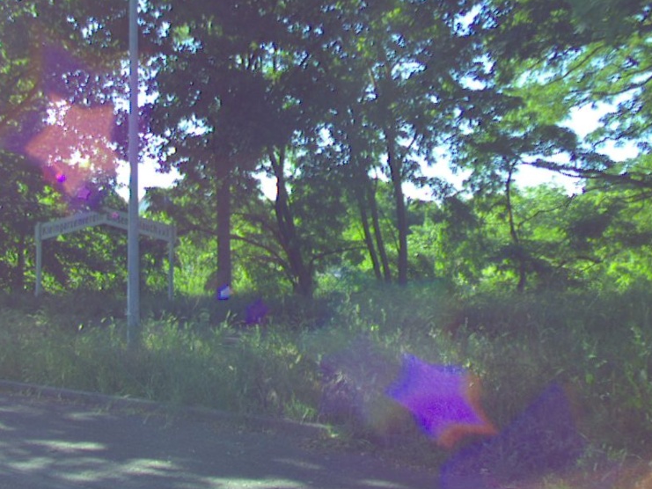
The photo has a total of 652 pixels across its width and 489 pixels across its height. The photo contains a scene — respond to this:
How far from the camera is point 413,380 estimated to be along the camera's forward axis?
751 centimetres

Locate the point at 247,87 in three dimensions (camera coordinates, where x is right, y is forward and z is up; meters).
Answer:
(-1.27, 14.07, 2.44)

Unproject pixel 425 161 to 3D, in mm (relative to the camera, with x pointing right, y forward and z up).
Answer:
(2714, 26163, 2322)

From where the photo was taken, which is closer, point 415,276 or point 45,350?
point 45,350

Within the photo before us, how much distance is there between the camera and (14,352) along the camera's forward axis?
10527 millimetres

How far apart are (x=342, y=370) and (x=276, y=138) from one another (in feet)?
21.6

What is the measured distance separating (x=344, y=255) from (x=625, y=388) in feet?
63.6

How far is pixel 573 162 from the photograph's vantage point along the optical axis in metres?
24.2

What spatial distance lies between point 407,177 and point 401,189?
32 cm

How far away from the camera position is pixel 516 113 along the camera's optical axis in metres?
25.5

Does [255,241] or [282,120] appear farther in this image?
[255,241]

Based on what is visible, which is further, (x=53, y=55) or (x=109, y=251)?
(x=109, y=251)

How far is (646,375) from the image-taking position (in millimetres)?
6174

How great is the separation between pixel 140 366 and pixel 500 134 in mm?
15632

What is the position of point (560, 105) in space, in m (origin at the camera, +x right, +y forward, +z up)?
(7.27, 30.17, 4.31)

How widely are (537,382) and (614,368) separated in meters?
0.60

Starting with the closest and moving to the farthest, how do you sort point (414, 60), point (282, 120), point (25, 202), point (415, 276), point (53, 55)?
point (53, 55)
point (282, 120)
point (414, 60)
point (415, 276)
point (25, 202)

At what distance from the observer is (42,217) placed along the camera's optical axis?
81.1ft

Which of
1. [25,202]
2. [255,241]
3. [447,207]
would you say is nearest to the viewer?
[447,207]

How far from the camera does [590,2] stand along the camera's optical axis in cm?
456

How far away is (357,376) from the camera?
26.8 ft

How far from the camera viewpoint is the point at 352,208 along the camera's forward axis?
19.6 m

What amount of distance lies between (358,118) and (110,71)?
10.5 m
